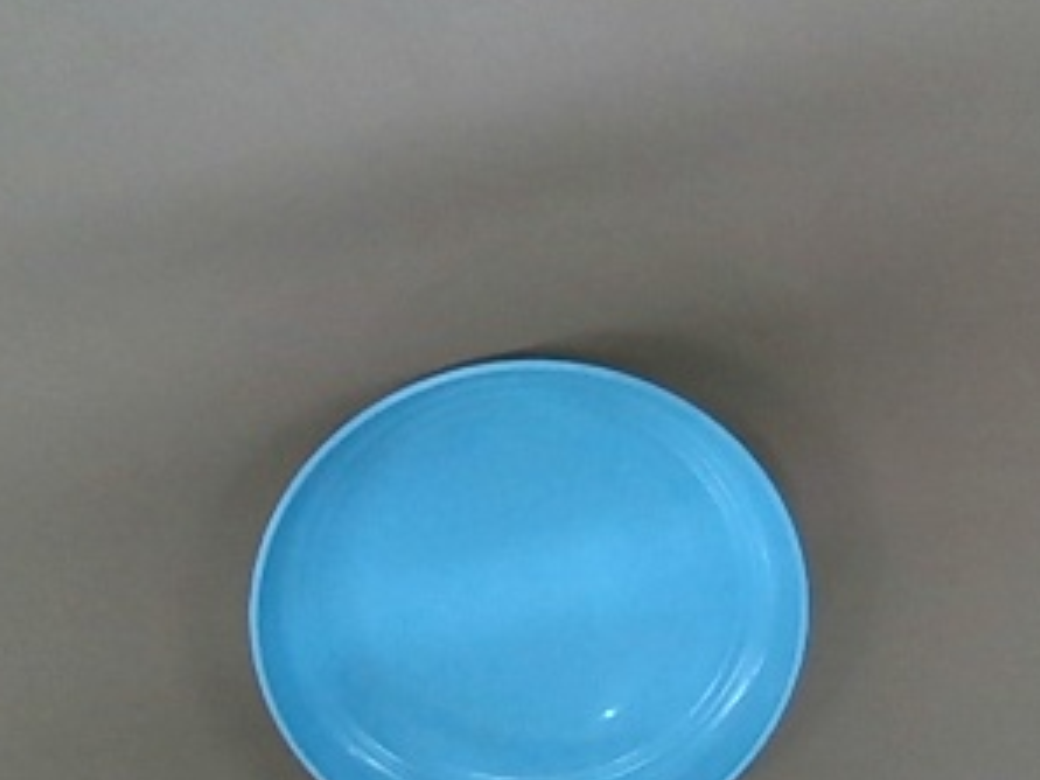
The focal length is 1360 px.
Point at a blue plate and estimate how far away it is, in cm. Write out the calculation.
Pixel: (534, 592)
Endpoints: (253, 612), (807, 612)
Size in the image = 807 − 253 = 554 px
Real size ≈ 19.6 cm
Distance = focal length × real size / size in the image = 1360 × 19.6 / 554 = 48.1 cm
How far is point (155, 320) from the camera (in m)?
0.47
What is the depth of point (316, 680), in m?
0.49
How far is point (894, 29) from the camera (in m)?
0.46
